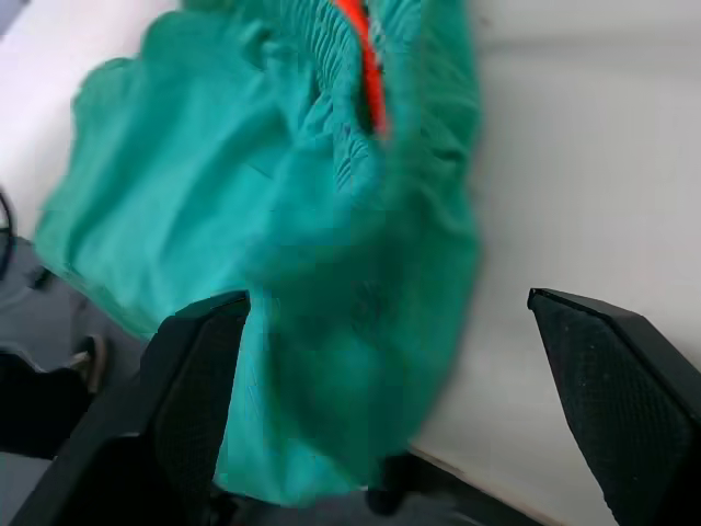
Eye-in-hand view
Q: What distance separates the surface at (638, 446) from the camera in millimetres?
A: ~67 mm
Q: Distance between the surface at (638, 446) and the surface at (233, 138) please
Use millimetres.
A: ~166 mm
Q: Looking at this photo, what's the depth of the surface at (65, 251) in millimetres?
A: ~239 mm
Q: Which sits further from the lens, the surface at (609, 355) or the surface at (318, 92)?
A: the surface at (318, 92)
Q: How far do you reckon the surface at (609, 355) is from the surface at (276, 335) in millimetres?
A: ~70 mm
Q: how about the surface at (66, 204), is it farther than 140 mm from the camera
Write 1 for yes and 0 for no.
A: 1
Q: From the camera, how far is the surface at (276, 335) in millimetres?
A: ~106 mm
